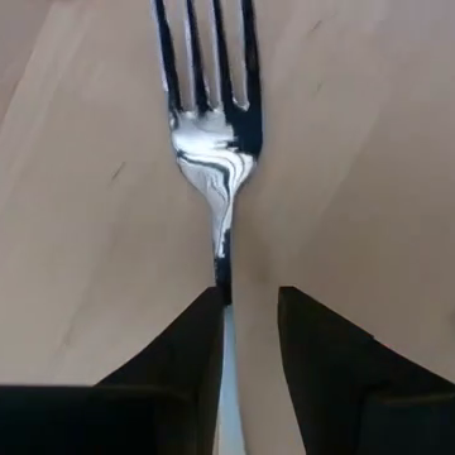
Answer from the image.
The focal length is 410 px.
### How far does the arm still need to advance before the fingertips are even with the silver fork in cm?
2.1 centimetres.

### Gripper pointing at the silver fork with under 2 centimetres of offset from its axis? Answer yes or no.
No.

